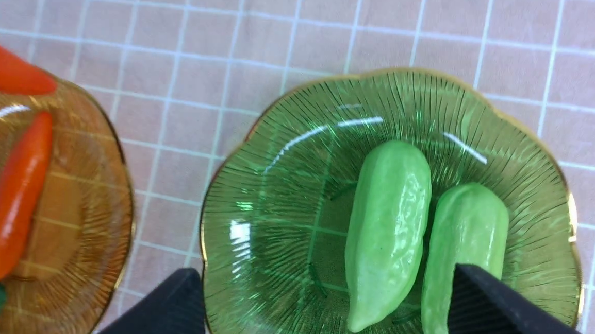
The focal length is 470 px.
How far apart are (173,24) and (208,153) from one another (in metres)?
0.11

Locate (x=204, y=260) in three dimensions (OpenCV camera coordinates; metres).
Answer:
(-0.064, 0.065, 0.324)

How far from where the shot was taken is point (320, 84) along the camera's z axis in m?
0.32

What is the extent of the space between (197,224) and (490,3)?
0.899 ft

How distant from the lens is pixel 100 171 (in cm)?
36.8

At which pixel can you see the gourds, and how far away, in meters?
(388, 227), 0.289 meters

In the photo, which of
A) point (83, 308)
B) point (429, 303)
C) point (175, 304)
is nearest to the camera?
point (175, 304)

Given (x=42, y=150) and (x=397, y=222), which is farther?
(x=42, y=150)

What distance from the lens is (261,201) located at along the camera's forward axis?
348 mm

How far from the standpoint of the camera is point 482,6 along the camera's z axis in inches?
13.36

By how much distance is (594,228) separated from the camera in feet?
1.01

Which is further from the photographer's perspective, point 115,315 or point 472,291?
point 115,315

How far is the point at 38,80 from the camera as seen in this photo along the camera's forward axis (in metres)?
0.35

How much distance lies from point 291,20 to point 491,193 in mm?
201

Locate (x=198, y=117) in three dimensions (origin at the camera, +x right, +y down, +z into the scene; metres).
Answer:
(-0.080, -0.040, 0.381)

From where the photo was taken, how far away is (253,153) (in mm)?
336

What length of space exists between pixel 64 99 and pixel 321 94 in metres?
0.20

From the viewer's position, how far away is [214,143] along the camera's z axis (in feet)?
1.23
